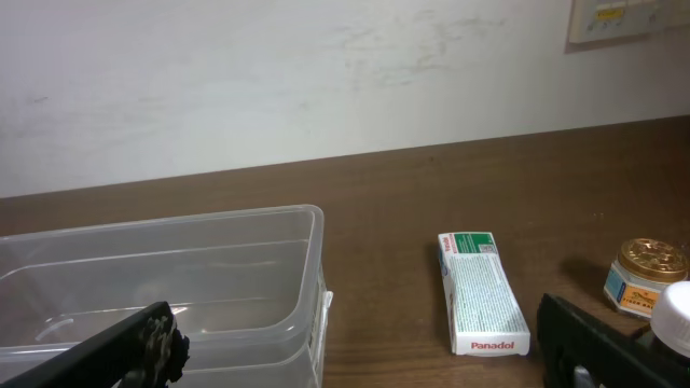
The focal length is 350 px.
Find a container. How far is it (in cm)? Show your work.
Position in the image: (650, 264)
Endpoints: (614, 304), (669, 245)
Apparent size = √((669 - 614)² + (304 - 245)²) = 81 px
Actual size ≈ 5.9 cm
Distance = focal length × actual size / apparent size = 350 × 5.9 / 81 = 25.5 cm
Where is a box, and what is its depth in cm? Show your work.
Position in the image: (490, 332)
Endpoints: (446, 299), (511, 290)
Apparent size = √((511 - 446)² + (299 - 290)²) = 66 px
Actual size ≈ 5.1 cm
Distance = focal length × actual size / apparent size = 350 × 5.1 / 66 = 27.0 cm
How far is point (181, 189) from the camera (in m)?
0.604
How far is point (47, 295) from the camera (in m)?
0.345
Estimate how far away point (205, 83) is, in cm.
58.1
